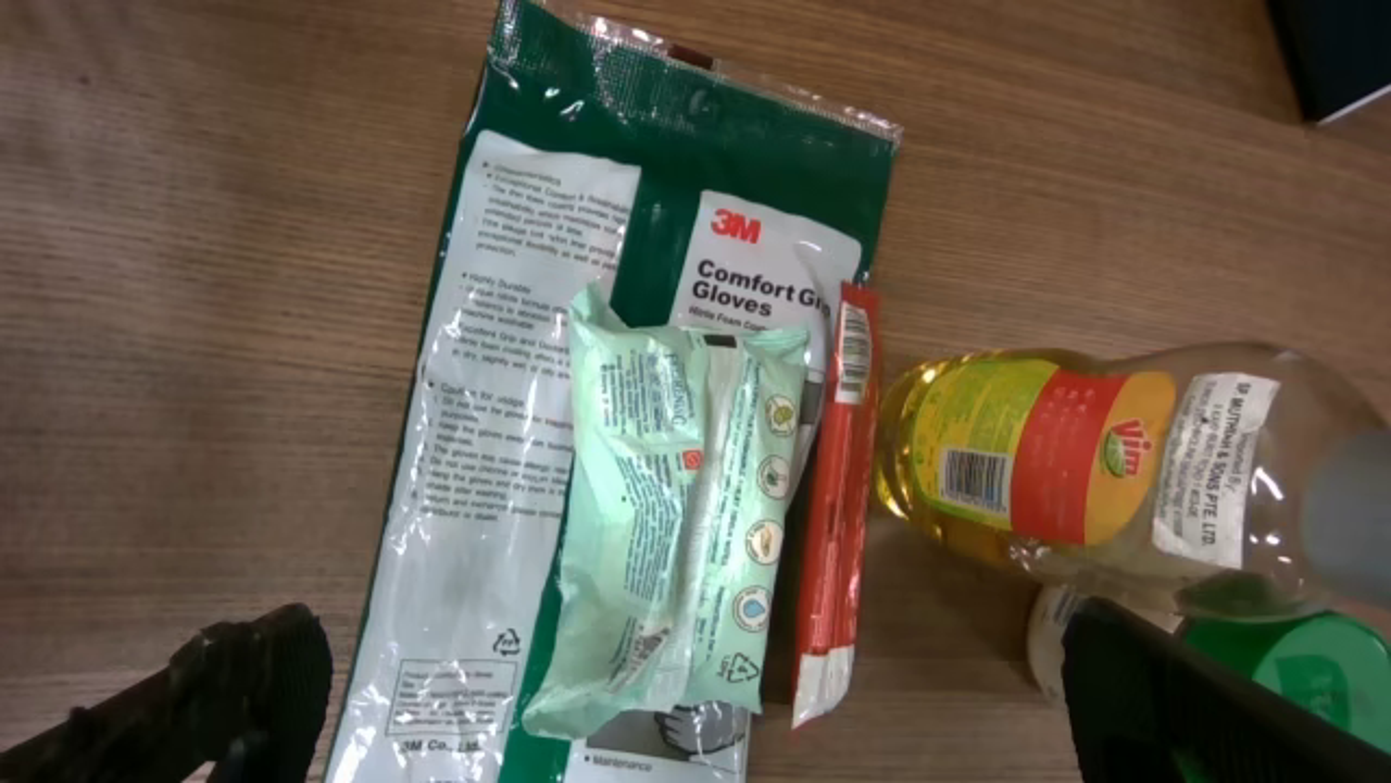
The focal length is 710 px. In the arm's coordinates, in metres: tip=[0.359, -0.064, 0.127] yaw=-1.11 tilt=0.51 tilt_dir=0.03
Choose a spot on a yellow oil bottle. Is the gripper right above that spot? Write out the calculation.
Yellow oil bottle: at (1068, 470)
Spot straight below the gripper: (608, 517)
Error right in the image ≈ 0.100 m
Error up in the image ≈ 0.017 m
Image right, in the arm's axes = (cos(yaw), sin(yaw)) = (cos(-1.11), sin(-1.11)) = (0.445, -0.896)
Image up, in the arm's axes = (-sin(yaw), cos(yaw)) = (0.896, 0.445)
Move = error right × image right + error up × image up = 0.100 × (0.445, -0.896) + 0.017 × (0.896, 0.445) = (0.060, -0.082) m
Goal = tip + move = (0.359, -0.064) + (0.060, -0.082) = (0.419, -0.146) m
Length of the move = √(0.060² + (-0.082)²) = 0.102 m
Lined up (within 0.02 m)? 0.102 ≥ 0.02, so no
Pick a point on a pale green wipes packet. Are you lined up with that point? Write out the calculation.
Pale green wipes packet: at (661, 523)
Spot straight below the gripper: (608, 517)
Error right in the image ≈ 0.013 m
Error up in the image ≈ -0.001 m
Image right, in the arm's axes = (cos(yaw), sin(yaw)) = (cos(-1.11), sin(-1.11)) = (0.445, -0.896)
Image up, in the arm's axes = (-sin(yaw), cos(yaw)) = (0.896, 0.445)
Move = error right × image right + error up × image up = 0.013 × (0.445, -0.896) + (-0.001) × (0.896, 0.445) = (0.005, -0.012) m
Goal = tip + move = (0.359, -0.064) + (0.005, -0.012) = (0.364, -0.076) m
Length of the move = √(0.005² + (-0.012)²) = 0.013 m
Lined up (within 0.02 m)? 0.013 < 0.02, so yes
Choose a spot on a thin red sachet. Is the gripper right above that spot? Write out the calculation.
Thin red sachet: at (829, 523)
Spot straight below the gripper: (608, 517)
Error right in the image ≈ 0.073 m
Error up in the image ≈ -0.007 m
Image right, in the arm's axes = (cos(yaw), sin(yaw)) = (cos(-1.11), sin(-1.11)) = (0.445, -0.896)
Image up, in the arm's axes = (-sin(yaw), cos(yaw)) = (0.896, 0.445)
Move = error right × image right + error up × image up = 0.073 × (0.445, -0.896) + (-0.007) × (0.896, 0.445) = (0.026, -0.069) m
Goal = tip + move = (0.359, -0.064) + (0.026, -0.069) = (0.385, -0.133) m
Length of the move = √(0.026² + (-0.069)²) = 0.074 m
Lined up (within 0.02 m)? 0.074 ≥ 0.02, so no
